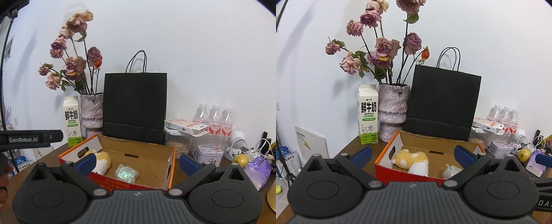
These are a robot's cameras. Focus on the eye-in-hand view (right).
Q: Which has the lower depth value, the cardboard box at pixel (388, 151) or the mottled purple vase at pixel (393, 110)?
A: The cardboard box.
Q: What's the depth to the milk carton at pixel (367, 118)?
A: 46.2 centimetres.
Q: What distance is the black paper bag at pixel (443, 105) from the camera at?
A: 46.2 centimetres.
